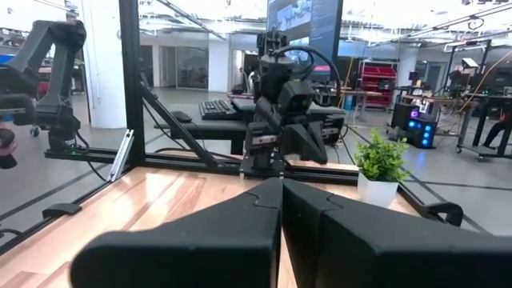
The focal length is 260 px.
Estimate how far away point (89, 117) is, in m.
3.982
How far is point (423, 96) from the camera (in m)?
4.016
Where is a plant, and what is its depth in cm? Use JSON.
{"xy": [379, 161], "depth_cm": 55.2}
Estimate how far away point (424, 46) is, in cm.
454.1
